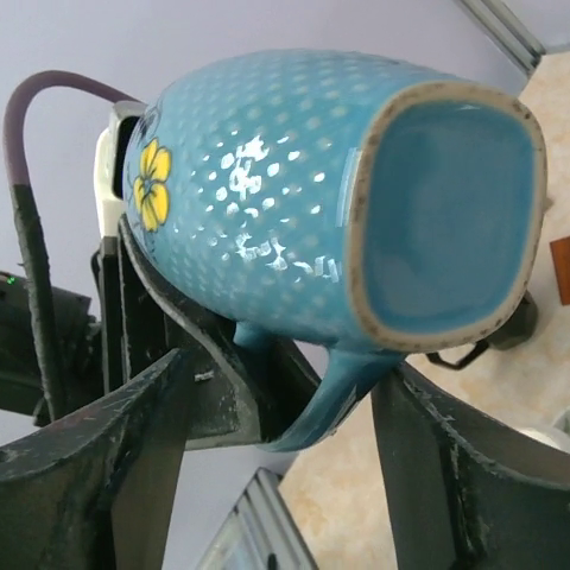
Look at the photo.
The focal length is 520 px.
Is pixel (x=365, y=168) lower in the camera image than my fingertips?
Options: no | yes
no
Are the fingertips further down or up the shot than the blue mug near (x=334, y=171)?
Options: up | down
down
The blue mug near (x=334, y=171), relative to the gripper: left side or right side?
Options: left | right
right
